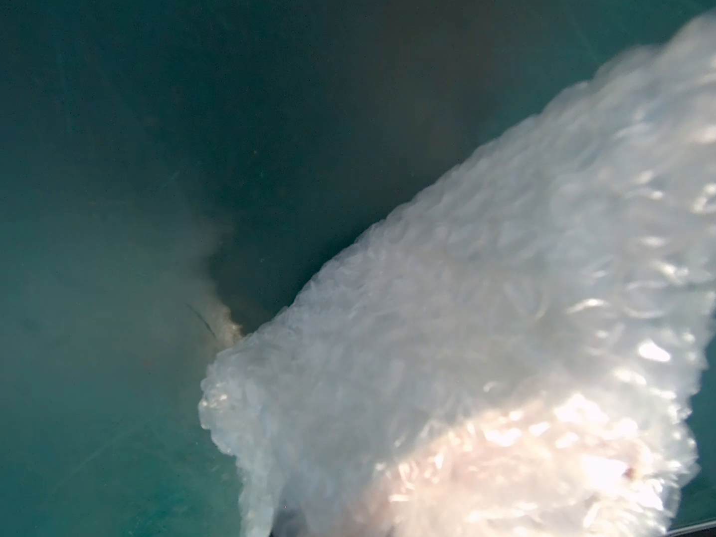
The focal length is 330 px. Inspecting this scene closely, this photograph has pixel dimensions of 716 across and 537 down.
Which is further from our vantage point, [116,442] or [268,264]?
[116,442]

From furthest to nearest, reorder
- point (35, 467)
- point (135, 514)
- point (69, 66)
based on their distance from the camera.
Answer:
1. point (135, 514)
2. point (35, 467)
3. point (69, 66)

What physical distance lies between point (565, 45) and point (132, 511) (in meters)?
0.28

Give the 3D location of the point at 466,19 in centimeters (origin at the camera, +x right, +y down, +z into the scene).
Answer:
(3.3, -7.2, 10.8)

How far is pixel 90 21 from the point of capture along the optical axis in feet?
0.28

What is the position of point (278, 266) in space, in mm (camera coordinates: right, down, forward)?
(-31, -1, 128)

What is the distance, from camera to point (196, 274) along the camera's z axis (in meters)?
0.12

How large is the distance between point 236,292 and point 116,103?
0.226ft

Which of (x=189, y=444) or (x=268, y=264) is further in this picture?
(x=189, y=444)

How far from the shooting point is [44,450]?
140 millimetres

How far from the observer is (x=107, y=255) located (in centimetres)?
11.1

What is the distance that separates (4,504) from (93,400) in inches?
3.24

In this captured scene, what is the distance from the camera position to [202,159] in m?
0.11

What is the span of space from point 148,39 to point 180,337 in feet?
0.32

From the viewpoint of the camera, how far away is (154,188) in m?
0.11

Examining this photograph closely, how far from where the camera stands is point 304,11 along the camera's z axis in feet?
0.32

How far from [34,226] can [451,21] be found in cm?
14.7

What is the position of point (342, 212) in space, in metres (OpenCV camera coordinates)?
(-0.006, -0.019, 0.125)

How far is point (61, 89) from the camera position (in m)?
0.09

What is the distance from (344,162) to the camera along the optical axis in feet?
0.39

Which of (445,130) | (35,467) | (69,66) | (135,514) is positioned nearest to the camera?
(69,66)

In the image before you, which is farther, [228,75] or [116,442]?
[116,442]
